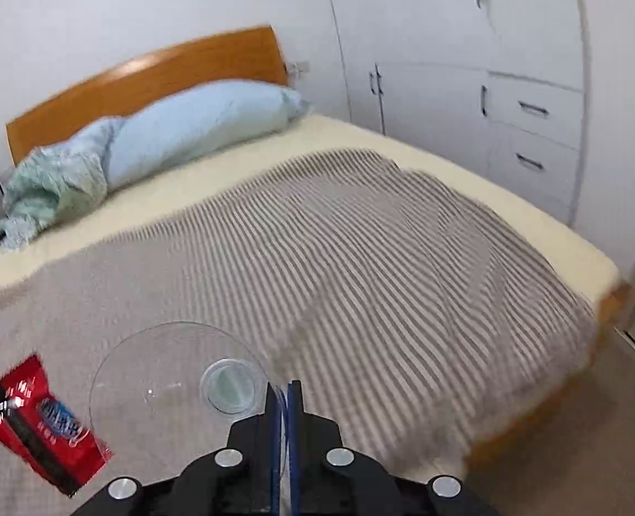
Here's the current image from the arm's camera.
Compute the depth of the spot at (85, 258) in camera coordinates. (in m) 0.74
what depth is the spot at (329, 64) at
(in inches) 81
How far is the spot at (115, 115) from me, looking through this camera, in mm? 1600
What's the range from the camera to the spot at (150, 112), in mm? 1333
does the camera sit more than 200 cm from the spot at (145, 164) no
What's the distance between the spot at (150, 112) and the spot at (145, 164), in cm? 30
